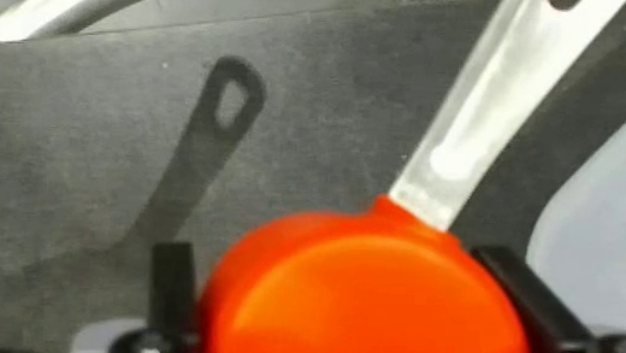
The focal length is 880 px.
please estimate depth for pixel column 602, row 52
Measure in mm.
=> 316
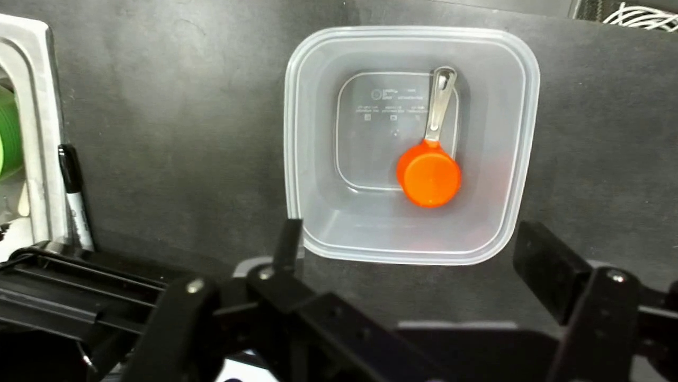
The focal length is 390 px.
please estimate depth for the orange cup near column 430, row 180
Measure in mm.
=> 338
